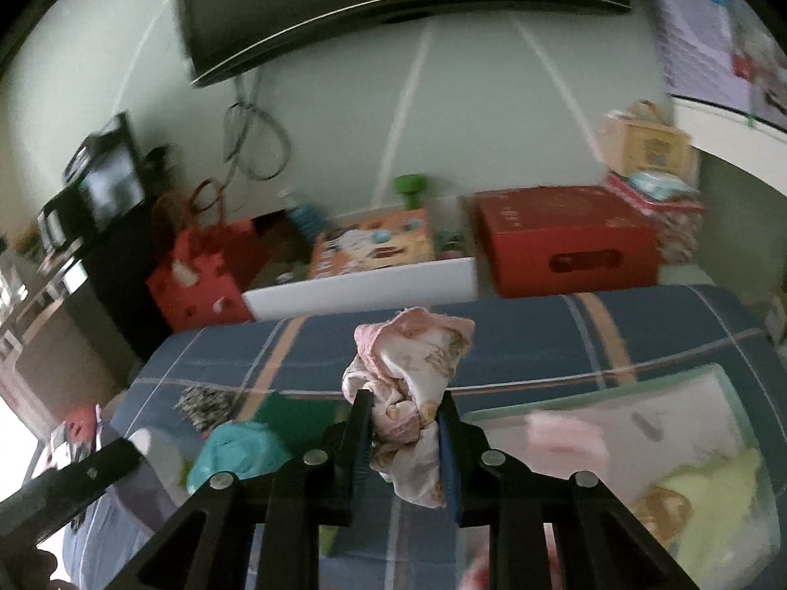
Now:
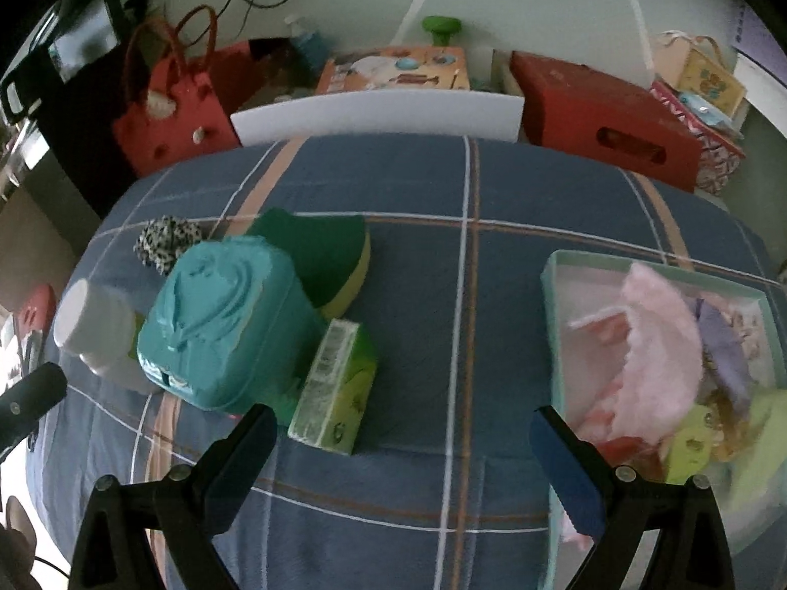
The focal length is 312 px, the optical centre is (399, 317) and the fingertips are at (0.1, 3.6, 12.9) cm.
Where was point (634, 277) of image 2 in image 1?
[533, 424]
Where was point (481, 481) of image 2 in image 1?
[414, 578]
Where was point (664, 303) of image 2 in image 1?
[570, 433]
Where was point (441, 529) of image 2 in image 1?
out of view
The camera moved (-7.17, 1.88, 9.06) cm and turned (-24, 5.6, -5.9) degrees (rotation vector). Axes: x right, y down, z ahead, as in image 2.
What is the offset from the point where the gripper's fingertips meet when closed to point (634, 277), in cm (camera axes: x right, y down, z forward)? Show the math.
In image 1: (533, 424)
Lens distortion: too large to triangulate
Depth ≈ 17.0 cm
Right of the camera ≈ 16.3 cm
Down from the camera ≈ -2.8 cm
Offset = (right, down, depth) - fingertips = (16.3, -2.8, 17.0) - (0.1, 3.6, 12.9) = (16.2, -6.4, 4.1) cm
Is that point where the fingertips would close? no
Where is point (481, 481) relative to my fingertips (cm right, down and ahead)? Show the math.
In image 1: (414, 578)
Lens distortion: too large to triangulate
Depth ≈ 15.5 cm
Right of the camera ≈ 4.7 cm
Down from the camera ≈ 9.4 cm
Offset = (right, down, depth) - fingertips = (4.7, 9.4, 15.5) - (0.1, 3.6, 12.9) = (4.6, 5.8, 2.6) cm
Is that point where the fingertips would close? no
